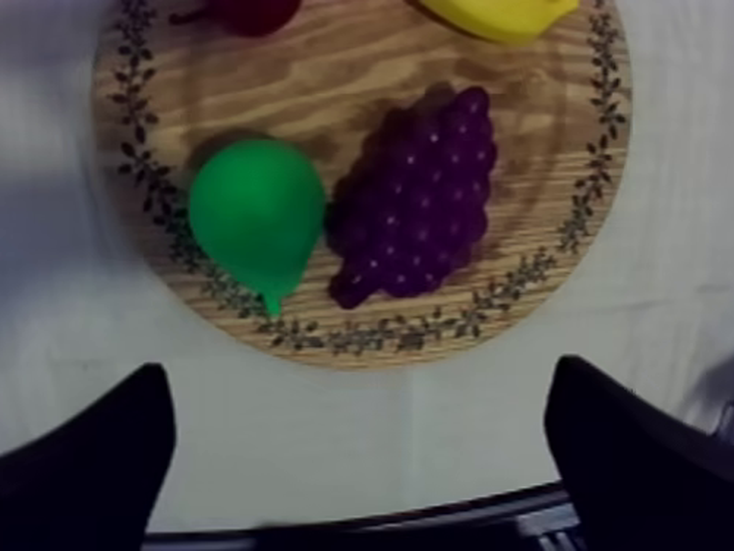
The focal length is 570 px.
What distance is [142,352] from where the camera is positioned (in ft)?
1.083

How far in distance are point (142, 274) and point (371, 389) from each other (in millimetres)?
162

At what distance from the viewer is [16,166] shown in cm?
28.6

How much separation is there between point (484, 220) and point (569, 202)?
7.9 cm

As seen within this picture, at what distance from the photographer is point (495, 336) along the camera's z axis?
359mm

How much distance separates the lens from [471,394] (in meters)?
0.382

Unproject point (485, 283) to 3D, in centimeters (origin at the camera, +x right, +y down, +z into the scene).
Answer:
(7.4, 0.5, 35.0)

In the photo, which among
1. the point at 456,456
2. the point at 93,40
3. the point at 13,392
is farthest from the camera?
the point at 456,456

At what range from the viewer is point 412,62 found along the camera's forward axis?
31.4 cm

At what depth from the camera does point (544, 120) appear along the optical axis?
1.103 ft

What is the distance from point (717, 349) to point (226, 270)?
40.9cm

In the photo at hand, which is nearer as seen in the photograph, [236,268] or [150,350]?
[236,268]

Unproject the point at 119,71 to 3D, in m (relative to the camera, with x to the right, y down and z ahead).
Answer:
(-0.138, -0.115, 0.281)

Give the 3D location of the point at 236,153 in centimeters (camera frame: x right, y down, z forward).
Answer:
(-6.6, -6.2, 27.9)

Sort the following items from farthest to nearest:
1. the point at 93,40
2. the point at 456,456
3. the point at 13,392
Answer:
the point at 456,456 → the point at 13,392 → the point at 93,40

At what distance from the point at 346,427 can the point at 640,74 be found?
0.322 meters

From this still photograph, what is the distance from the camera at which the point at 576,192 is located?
34.9 centimetres

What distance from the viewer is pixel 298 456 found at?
1.210ft

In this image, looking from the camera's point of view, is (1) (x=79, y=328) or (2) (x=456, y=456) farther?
(2) (x=456, y=456)

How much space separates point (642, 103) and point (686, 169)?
0.065 metres

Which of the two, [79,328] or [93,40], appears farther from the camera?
[79,328]

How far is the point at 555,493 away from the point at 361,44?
36.2 centimetres

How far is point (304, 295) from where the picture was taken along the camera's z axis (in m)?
0.331
